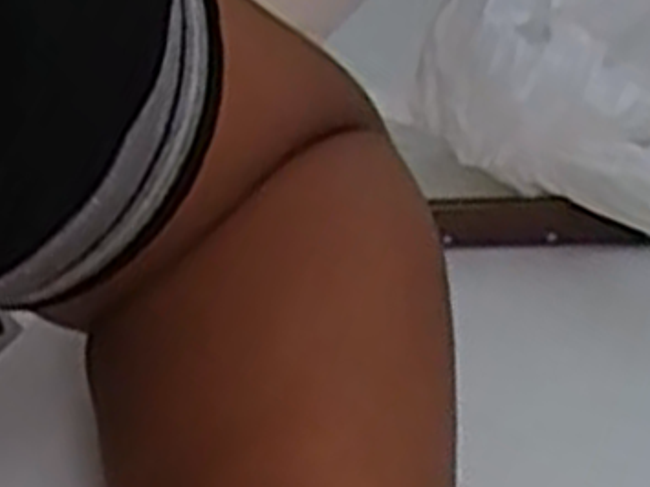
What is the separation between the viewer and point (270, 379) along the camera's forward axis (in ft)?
1.005

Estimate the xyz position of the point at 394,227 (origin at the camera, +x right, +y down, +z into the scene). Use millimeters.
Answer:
(17, -4, 357)

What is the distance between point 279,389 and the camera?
30.3 cm

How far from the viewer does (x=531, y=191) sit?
457 millimetres

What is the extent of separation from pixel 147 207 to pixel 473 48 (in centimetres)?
15.7

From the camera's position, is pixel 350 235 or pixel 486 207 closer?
pixel 350 235

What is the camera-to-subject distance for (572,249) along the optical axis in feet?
1.529

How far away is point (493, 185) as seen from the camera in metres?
0.464

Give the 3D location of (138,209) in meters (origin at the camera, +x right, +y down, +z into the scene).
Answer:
(-0.042, -0.008, 0.323)

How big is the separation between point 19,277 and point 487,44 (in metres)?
0.186

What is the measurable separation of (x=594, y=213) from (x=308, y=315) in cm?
15.6

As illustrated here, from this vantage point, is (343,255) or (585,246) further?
(585,246)

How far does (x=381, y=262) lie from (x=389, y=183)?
0.037 meters

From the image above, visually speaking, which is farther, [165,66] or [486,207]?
[486,207]

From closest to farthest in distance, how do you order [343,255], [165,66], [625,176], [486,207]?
1. [165,66]
2. [343,255]
3. [625,176]
4. [486,207]

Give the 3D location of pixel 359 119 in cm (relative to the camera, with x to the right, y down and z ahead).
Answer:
(0.9, -3.3, 38.5)

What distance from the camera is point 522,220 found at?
1.542ft

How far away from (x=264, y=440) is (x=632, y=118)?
0.191 meters

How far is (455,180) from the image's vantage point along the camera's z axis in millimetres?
467

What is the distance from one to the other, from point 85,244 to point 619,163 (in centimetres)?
18.3

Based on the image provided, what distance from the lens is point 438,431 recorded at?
0.316 metres

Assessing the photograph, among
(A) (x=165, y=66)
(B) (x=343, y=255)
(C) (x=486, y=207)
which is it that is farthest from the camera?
(C) (x=486, y=207)

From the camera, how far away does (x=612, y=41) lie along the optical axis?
46.3cm
